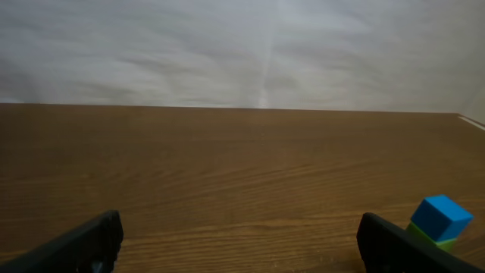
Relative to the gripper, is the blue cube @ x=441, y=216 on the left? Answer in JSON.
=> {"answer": false}
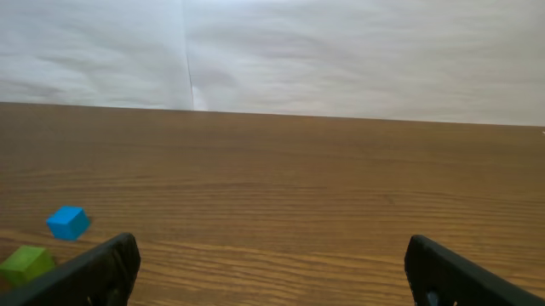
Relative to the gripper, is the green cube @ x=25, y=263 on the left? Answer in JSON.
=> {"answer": true}
